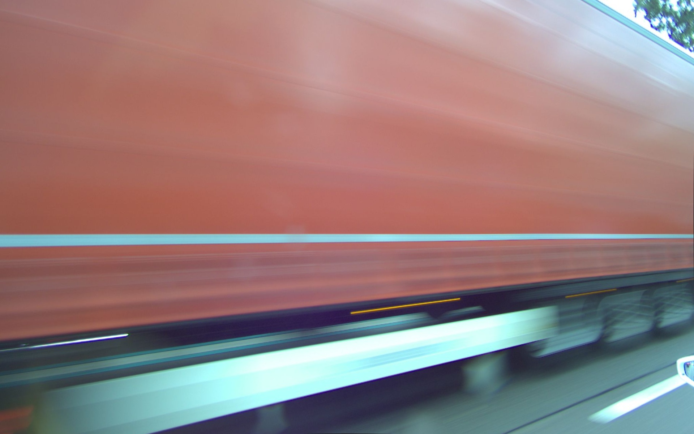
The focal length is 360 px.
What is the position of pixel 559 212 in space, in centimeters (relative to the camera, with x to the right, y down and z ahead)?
(211, -7, 358)

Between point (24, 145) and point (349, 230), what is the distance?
167 cm

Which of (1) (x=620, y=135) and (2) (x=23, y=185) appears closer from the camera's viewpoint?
(2) (x=23, y=185)

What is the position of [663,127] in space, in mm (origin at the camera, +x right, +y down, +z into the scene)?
(4352, -1230, 4943)

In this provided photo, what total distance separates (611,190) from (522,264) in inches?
70.7

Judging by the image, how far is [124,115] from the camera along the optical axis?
1.80 m

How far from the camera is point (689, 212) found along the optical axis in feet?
17.3

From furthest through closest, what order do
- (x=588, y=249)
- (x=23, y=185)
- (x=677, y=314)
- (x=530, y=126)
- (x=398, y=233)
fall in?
(x=677, y=314) > (x=588, y=249) > (x=530, y=126) > (x=398, y=233) > (x=23, y=185)

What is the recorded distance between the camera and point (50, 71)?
5.44 feet

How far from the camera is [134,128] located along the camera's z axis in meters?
1.81

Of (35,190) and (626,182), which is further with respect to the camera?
(626,182)

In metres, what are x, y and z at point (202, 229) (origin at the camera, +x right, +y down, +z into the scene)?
(-0.79, 0.05, 1.91)

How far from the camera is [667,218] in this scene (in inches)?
191

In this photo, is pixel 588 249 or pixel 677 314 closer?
pixel 588 249

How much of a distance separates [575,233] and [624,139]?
1.60 m

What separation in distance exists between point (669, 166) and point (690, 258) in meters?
1.40

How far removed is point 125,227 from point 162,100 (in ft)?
2.17

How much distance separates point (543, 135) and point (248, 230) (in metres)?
3.04

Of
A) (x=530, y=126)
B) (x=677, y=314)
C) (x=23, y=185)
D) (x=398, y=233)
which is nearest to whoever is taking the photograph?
(x=23, y=185)

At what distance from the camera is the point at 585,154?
3897 mm

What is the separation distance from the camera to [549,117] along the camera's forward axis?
11.9 feet

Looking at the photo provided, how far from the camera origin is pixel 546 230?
11.4 ft

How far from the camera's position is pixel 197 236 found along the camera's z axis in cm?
186
